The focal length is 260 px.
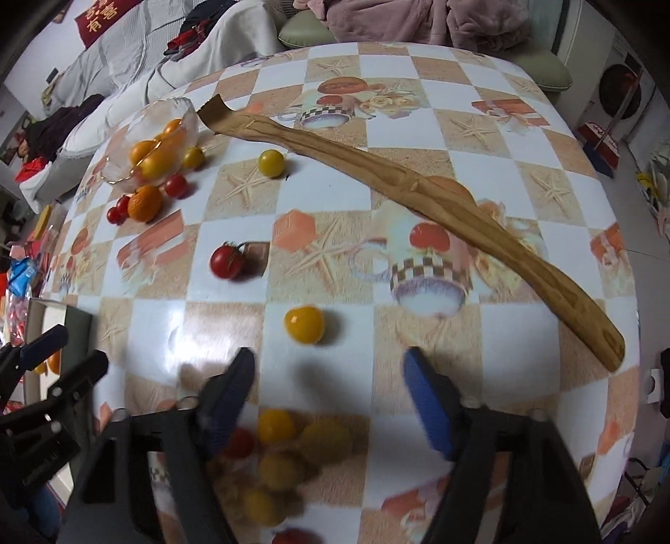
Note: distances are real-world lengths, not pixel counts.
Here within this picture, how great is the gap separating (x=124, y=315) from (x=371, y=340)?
207 mm

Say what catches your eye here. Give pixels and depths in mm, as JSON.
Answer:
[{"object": "long wooden back scratcher", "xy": [419, 197], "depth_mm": 153}, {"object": "red tomato", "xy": [227, 262], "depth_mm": 151}]

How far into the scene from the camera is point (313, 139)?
183 millimetres

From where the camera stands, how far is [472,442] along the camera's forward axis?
0.181ft

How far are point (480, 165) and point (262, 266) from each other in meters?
0.18

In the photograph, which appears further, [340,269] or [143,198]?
[143,198]

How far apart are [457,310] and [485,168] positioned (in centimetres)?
12.2

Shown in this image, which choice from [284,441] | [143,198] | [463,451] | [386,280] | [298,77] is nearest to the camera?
[463,451]

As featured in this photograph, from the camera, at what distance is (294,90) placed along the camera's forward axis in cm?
22.5

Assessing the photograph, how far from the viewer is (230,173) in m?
0.20

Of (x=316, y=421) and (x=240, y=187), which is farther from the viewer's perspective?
(x=240, y=187)

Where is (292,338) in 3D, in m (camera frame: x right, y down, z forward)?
(-0.020, 0.029, 0.137)

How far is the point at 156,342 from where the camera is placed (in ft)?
0.53

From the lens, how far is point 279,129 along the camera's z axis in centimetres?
19.4

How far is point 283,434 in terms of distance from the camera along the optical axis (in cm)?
11.7

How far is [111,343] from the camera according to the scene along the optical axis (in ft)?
0.56

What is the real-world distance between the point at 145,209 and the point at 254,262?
0.13 meters

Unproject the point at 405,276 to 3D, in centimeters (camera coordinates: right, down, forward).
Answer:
(4.5, -0.6, 14.9)
